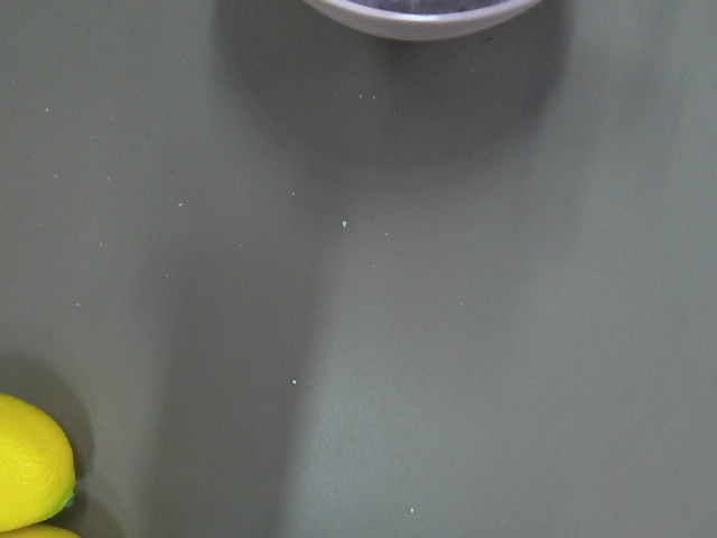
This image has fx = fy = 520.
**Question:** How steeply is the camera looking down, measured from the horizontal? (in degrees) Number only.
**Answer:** 86

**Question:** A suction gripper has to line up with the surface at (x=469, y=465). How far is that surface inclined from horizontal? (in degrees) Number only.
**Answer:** 0

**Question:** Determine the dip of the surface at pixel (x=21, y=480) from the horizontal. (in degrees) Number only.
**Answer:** 31

